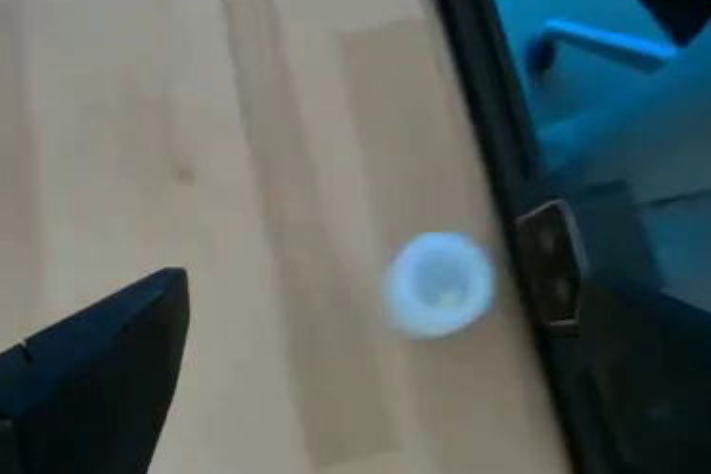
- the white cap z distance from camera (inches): 8.0
